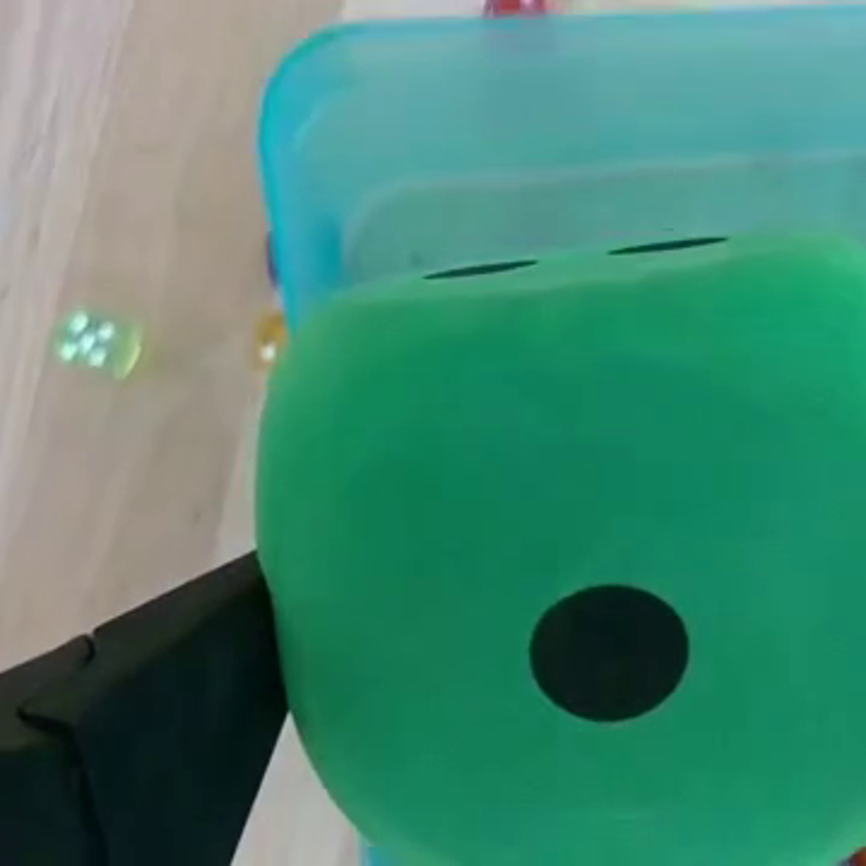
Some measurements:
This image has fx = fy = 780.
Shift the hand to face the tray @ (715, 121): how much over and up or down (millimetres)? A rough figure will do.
right: 42; up: 62

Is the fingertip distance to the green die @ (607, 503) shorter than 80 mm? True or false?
True

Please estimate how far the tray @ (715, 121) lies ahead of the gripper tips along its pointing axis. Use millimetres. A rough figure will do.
132

